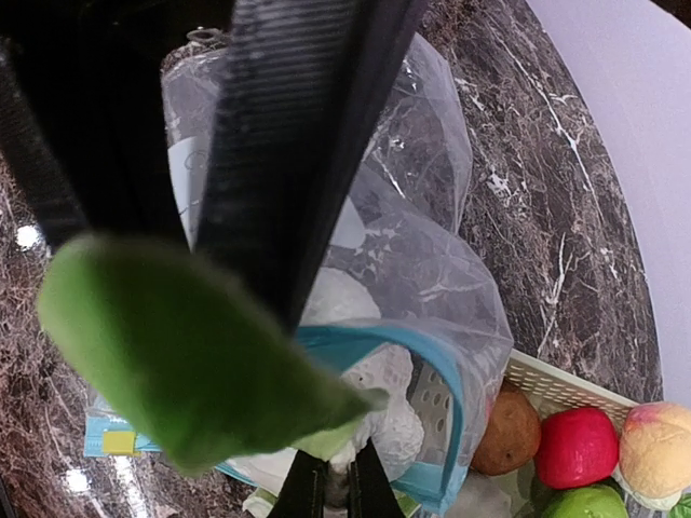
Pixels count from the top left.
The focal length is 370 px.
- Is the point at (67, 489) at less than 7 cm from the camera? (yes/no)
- no
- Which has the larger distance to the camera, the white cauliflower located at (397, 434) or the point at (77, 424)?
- the point at (77, 424)
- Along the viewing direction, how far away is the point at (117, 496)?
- 18.3 cm
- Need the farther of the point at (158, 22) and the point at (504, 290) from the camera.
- the point at (504, 290)
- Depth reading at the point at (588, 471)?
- 20.2 cm
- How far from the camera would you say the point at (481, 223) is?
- 30.2 cm
